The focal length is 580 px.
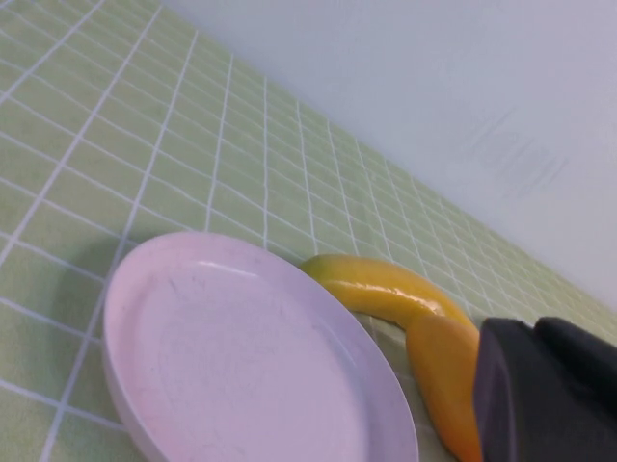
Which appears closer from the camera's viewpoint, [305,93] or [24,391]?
[24,391]

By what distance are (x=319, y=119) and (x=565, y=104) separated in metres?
0.337

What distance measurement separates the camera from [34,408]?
229mm

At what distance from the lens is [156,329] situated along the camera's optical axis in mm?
297

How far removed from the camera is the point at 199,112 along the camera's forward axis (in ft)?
1.763

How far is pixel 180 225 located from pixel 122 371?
139mm

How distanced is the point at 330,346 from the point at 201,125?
0.244 meters

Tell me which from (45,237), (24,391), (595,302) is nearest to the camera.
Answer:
(24,391)

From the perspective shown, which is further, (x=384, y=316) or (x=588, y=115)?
(x=588, y=115)

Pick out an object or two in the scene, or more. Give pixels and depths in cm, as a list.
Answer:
- pink plate (126, 290): 29.4 cm

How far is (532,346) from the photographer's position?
97 millimetres

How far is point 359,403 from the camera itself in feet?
1.154

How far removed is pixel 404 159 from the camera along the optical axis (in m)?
0.825

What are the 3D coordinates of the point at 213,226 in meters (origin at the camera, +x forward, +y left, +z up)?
(0.408, 0.064, 0.009)

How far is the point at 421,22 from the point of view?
0.719 metres

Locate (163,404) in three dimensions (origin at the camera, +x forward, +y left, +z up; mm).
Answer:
(265, 64, -75)

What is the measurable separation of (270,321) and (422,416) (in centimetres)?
12.6

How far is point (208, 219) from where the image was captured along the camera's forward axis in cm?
41.0
